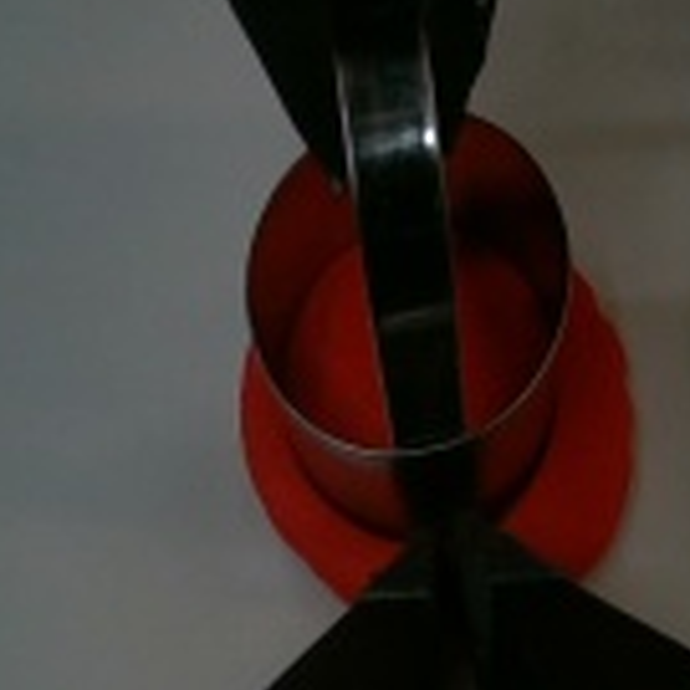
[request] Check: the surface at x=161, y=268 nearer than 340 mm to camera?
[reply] Yes
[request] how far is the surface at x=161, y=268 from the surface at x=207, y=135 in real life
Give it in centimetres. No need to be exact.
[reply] About 3 cm.
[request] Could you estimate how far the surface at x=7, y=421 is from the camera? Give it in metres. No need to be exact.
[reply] Looks like 0.19 m.
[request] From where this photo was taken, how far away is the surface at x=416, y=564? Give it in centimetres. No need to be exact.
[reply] I'd estimate 13 cm.
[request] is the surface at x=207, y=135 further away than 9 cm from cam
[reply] Yes
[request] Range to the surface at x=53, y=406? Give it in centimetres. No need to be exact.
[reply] Roughly 19 cm.
